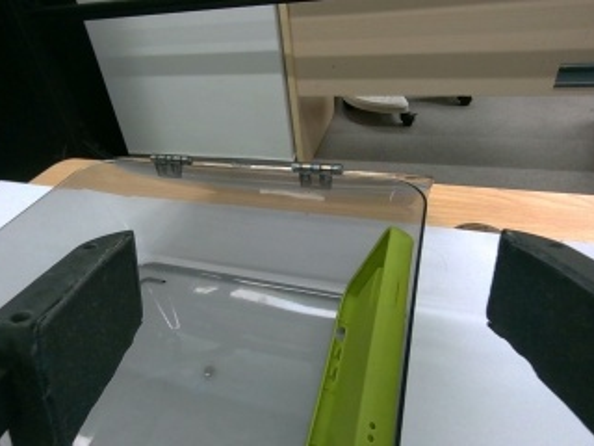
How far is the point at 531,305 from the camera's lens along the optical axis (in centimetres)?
8.4

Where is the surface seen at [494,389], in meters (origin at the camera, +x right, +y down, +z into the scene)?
(0.109, 0.092, 0.226)

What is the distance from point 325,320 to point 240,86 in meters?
1.28

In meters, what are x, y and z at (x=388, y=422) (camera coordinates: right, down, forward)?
(0.032, 0.071, 0.144)

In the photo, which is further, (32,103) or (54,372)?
(32,103)

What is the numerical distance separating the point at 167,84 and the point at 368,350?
1517mm

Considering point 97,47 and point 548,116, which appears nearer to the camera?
point 97,47

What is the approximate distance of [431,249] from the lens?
319mm

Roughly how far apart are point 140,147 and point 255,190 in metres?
1.61

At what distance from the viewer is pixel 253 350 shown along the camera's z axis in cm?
26.0

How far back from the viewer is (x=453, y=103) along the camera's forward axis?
197.4cm

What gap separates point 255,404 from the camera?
0.23 m

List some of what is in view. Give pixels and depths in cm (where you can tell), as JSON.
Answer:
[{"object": "box wall", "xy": [414, 270], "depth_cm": 17.3}, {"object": "case", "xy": [364, 342]}]

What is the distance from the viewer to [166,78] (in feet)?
4.81

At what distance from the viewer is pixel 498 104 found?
191.1 cm

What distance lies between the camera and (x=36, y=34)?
1.23 metres

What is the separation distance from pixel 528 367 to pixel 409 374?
0.07 meters

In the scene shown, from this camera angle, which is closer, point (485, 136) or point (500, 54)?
point (500, 54)
